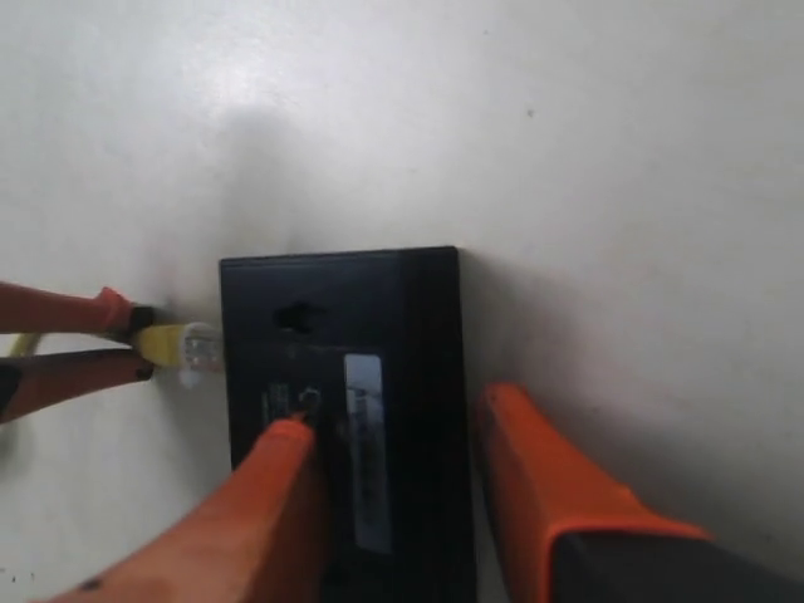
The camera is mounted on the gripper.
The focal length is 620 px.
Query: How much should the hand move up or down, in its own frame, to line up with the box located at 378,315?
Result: 2.2 cm up.
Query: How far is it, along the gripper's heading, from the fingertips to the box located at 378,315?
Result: 1.4 cm.
